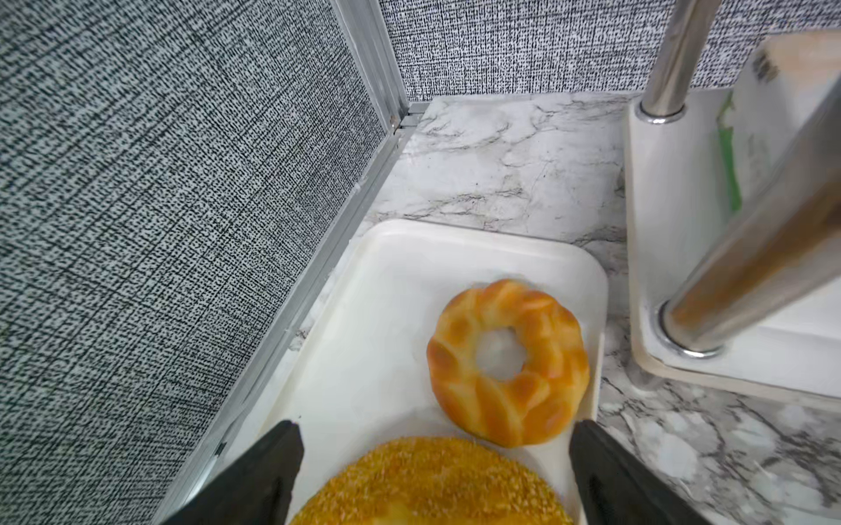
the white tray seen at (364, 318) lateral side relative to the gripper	Left
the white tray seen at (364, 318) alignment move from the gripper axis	2.2 inches left, then 2.6 inches down
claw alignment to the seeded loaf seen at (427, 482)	0.0 inches left, then 2.5 inches down
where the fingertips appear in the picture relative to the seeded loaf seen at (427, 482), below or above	Above
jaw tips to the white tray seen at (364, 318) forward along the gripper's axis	5.8 inches
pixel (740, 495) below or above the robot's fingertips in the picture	Below
